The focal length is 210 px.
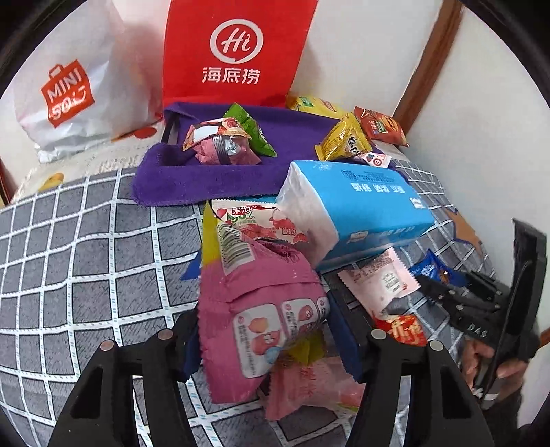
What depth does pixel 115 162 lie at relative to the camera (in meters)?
0.21

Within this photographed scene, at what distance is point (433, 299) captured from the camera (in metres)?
0.16

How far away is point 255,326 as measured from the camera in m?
0.08

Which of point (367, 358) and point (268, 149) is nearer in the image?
point (367, 358)

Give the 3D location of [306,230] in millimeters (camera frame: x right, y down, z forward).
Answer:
(28, -7, 168)

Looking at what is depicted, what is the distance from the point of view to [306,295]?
0.10 meters

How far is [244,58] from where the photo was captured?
0.805 feet

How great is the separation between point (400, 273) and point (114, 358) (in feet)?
0.74

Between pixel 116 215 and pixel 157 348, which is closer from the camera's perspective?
pixel 157 348

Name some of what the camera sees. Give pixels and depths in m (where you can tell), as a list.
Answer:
- purple towel [206,171]: 0.171 m
- green packet [250,132]
- pink snack bag [261,303]: 0.087 m

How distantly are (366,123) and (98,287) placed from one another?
62.9 cm

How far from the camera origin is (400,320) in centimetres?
13.5

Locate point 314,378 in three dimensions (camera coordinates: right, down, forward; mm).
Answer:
(25, 80, 101)

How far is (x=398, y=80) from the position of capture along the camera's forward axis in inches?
16.61

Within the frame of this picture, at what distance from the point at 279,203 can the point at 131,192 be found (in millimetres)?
150

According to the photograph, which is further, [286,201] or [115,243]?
[286,201]

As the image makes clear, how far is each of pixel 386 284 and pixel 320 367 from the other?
9.7 centimetres

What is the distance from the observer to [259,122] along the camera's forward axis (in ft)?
1.08
